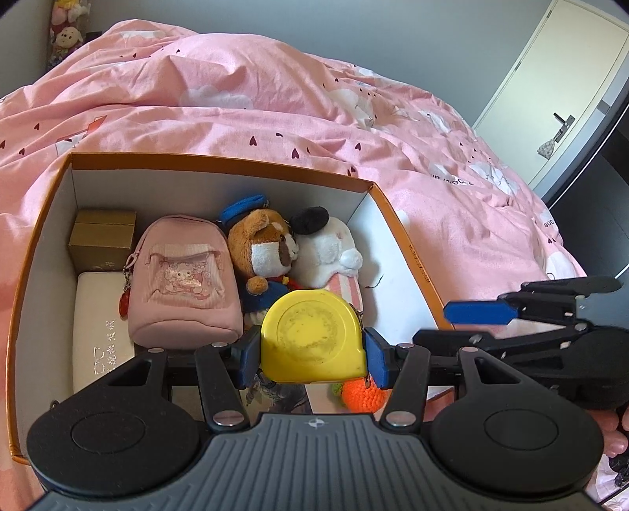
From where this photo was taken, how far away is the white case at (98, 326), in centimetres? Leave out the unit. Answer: 18.1
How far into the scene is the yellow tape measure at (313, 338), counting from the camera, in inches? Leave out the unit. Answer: 5.4
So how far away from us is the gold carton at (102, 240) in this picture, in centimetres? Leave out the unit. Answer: 19.2
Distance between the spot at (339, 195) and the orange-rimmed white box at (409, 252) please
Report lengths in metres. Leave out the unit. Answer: 0.094
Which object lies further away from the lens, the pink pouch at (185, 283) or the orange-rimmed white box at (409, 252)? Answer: orange-rimmed white box
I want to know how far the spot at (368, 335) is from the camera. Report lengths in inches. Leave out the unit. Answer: 5.2
